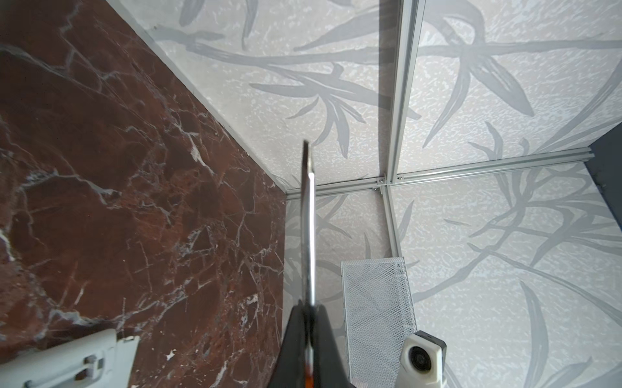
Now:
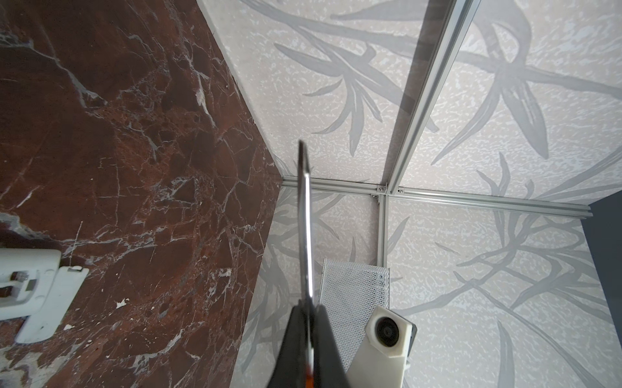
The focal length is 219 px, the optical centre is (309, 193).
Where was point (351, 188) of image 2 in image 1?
[352, 186]
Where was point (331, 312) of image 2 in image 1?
[358, 310]
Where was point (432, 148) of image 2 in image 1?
[420, 133]
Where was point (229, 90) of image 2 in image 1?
[218, 136]
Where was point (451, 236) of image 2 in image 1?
[458, 209]
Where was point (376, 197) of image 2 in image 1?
[378, 189]
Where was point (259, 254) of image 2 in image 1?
[280, 271]
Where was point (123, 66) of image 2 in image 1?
[127, 157]
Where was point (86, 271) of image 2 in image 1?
[137, 337]
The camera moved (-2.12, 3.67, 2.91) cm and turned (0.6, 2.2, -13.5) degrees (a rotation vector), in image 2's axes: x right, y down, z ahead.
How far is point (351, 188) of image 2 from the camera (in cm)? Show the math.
Same point in image 1: (352, 186)
Lens distortion: small
Corrected for the turn = (352, 186) rotated by (-0.6, -2.2, 13.5) degrees = (344, 197)
Disparity in y = 197 - 188 = 9 px, too small to triangulate
Estimated depth: about 78.9 cm
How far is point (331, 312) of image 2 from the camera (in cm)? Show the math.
Same point in image 1: (358, 310)
Lens distortion: small, but non-square pixels can throw off triangulation
Estimated depth: about 63.7 cm
